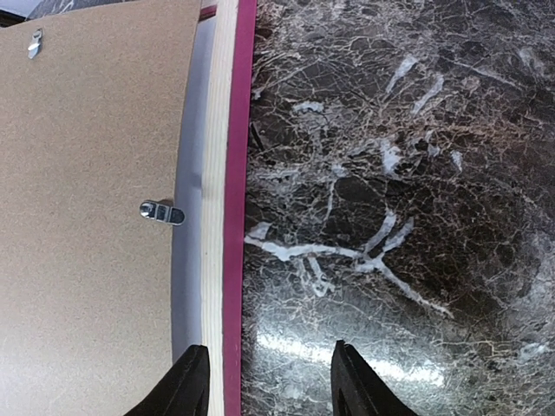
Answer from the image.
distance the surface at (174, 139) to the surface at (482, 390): 19.8 centimetres.
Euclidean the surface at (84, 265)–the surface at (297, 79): 14.8 centimetres.
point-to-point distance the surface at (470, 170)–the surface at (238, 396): 18.2 centimetres.
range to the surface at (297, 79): 14.2 centimetres.
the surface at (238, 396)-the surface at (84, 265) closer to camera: The surface at (84, 265).
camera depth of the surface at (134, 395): 13.6 centimetres.
